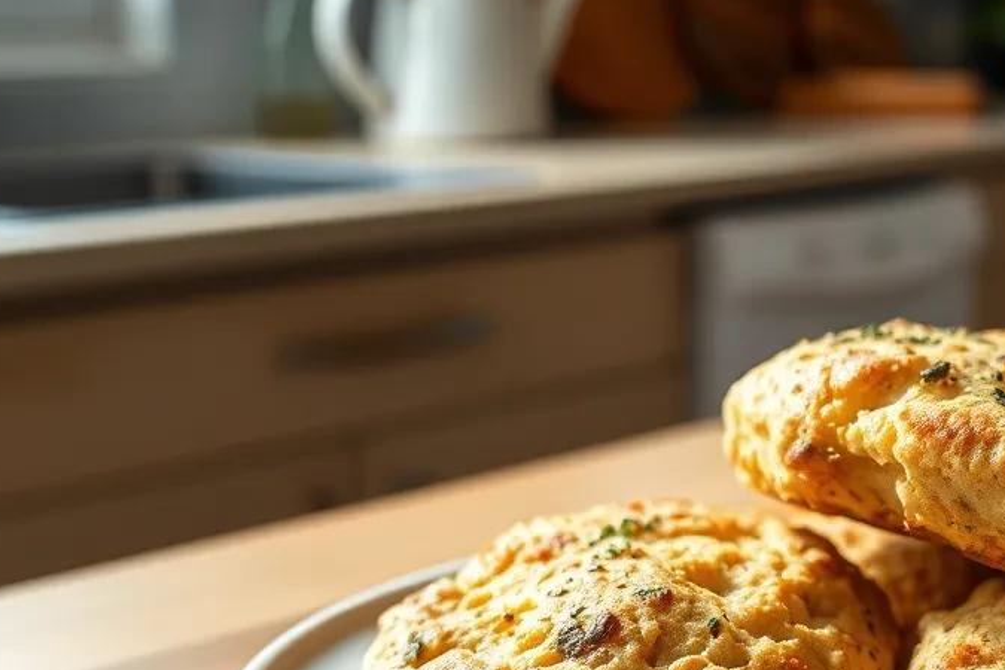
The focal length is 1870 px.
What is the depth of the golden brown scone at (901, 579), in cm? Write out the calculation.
Edge pixels: (792, 513), (915, 633)
True size ≈ 5.8 cm
Apparent size = √((915 - 792)² + (633 - 513)²) = 172 px
Distance from the camera = focal length · true size / apparent size = 1870 · 5.8 / 172 = 63.1 cm
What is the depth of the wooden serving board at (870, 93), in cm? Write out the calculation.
Edge pixels: (783, 93), (983, 93)
True size ≈ 35.8 cm
Apparent size = 983 - 783 = 200 px
Distance from the camera = focal length · true size / apparent size = 1870 · 35.8 / 200 = 334.7 cm
